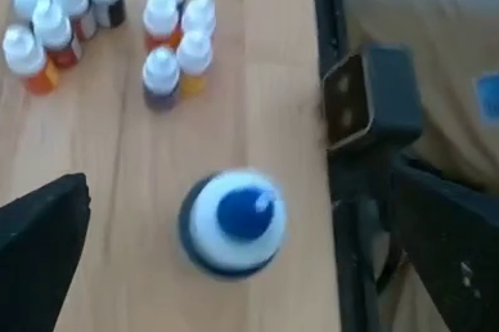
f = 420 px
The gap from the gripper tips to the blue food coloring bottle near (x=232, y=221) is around 1.2 centimetres.
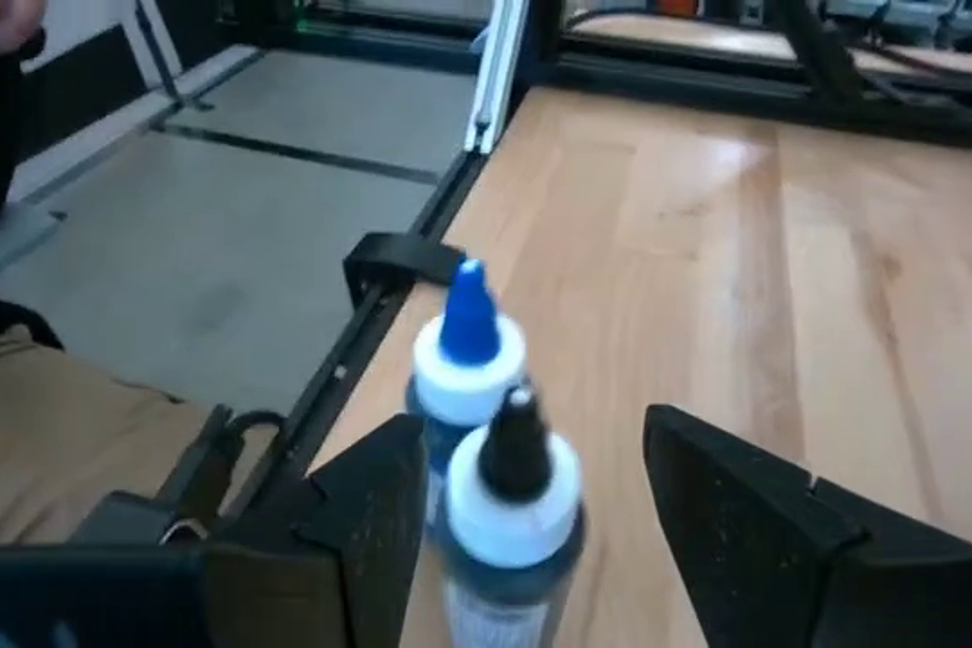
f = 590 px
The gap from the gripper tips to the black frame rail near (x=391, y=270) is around 20.5 centimetres.
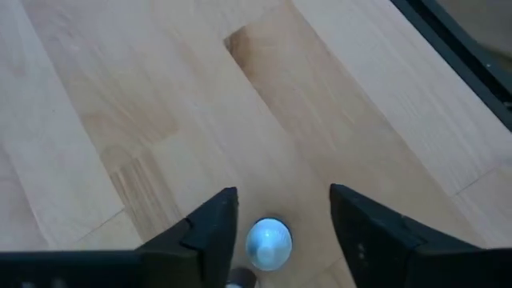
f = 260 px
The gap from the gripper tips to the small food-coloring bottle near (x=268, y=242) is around 2.6 centimetres.
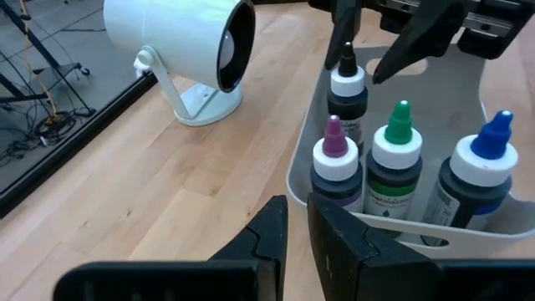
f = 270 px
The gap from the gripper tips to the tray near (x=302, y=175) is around 9.4 centimetres.
